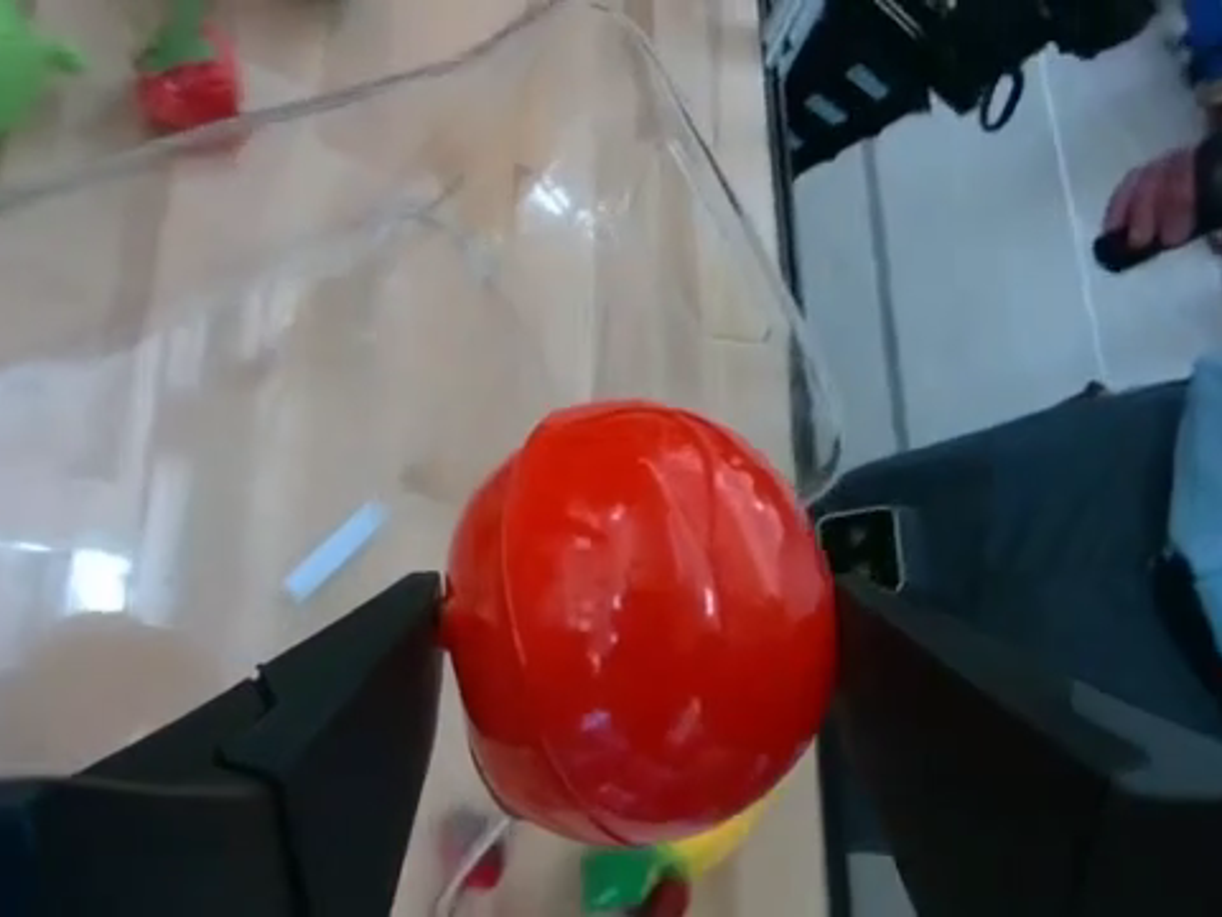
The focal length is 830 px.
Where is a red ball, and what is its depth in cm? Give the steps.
Location: (640, 617)
Edges: (498, 470), (767, 793)
Apparent size = sqrt((767 - 498)**2 + (793 - 470)**2) = 420 px
Real size ~ 4.5 cm
Depth = focal length * real size / apparent size = 830 * 4.5 / 420 = 8.9 cm
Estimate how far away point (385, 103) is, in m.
0.32
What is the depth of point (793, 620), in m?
0.09
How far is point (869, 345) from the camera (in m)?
2.24
